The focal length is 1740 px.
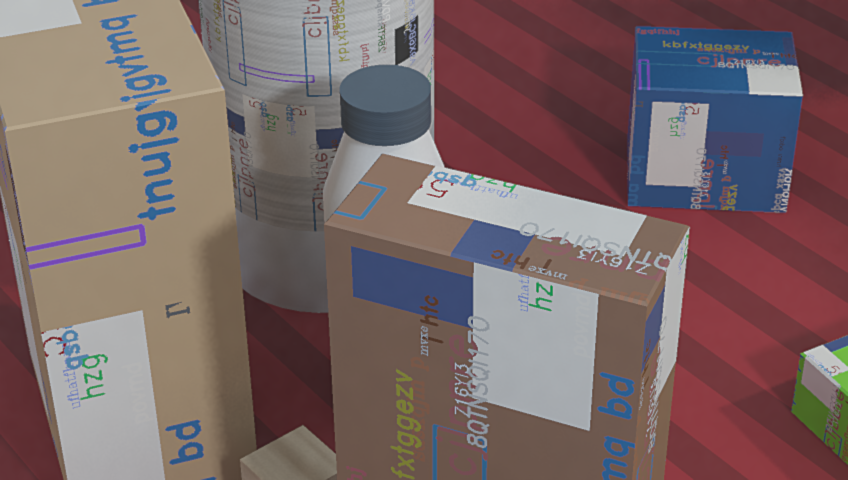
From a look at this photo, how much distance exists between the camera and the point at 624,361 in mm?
449

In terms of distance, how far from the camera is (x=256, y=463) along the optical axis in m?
0.584

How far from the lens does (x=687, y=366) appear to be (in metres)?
0.663

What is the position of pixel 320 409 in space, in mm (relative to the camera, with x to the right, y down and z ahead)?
(-38, 63, 645)

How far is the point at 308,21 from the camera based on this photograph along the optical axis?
61.3cm

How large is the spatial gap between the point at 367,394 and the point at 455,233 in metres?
0.063

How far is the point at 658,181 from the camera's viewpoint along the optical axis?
2.421 feet

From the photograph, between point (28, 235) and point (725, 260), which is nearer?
point (28, 235)

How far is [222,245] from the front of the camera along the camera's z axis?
0.553 m

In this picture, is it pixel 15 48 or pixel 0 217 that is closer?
pixel 15 48

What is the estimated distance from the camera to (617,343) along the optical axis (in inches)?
17.57

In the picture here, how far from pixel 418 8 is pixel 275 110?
64 millimetres

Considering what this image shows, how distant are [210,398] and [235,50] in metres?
0.130

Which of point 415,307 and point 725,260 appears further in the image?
point 725,260

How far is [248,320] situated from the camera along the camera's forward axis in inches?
27.06

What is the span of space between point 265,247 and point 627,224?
24.6cm

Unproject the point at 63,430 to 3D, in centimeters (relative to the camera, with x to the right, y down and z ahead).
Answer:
(-11.9, 6.3, 57.3)
